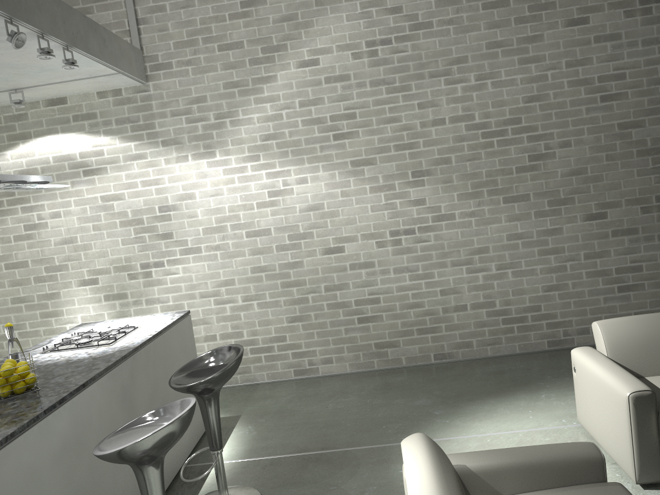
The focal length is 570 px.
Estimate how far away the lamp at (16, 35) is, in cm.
335.5
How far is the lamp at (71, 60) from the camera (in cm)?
398.9
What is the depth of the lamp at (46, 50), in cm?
368.3
